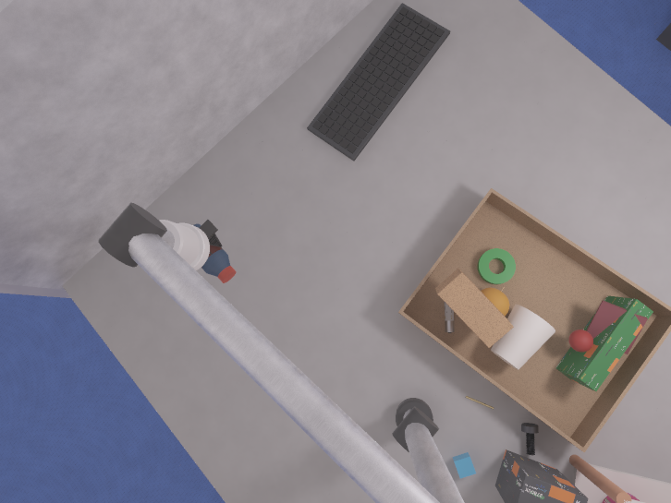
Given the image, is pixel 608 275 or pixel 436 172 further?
pixel 436 172

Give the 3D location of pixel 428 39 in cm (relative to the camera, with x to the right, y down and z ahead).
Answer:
(20.4, -46.8, 107.1)

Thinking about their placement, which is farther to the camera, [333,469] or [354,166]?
[354,166]

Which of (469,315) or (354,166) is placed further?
(354,166)

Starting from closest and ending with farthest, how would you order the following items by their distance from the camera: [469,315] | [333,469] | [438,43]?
[469,315] → [333,469] → [438,43]

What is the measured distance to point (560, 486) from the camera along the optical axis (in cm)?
78.8

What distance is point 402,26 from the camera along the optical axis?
1.080 meters

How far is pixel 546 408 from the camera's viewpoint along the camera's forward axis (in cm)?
94.3

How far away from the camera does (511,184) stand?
3.331 feet

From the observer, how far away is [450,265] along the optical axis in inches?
39.61

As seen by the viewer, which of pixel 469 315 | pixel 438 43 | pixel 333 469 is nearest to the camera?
pixel 469 315

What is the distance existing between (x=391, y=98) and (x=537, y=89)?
0.309 meters

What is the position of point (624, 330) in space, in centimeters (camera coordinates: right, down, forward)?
(50.6, 13.9, 85.9)

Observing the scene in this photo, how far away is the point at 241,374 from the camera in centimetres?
103.6

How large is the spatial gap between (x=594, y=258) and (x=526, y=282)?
0.134m

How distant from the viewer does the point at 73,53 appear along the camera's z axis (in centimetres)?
68.5

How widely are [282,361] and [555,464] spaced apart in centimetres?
68.7

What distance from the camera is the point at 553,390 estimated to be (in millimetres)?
946

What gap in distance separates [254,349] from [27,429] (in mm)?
1861

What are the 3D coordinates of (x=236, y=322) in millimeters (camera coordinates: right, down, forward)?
(-108, 78, 538)

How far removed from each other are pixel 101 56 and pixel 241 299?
536 millimetres

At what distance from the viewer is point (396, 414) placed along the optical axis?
3.117ft

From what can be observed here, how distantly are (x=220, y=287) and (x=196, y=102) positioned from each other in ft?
1.268
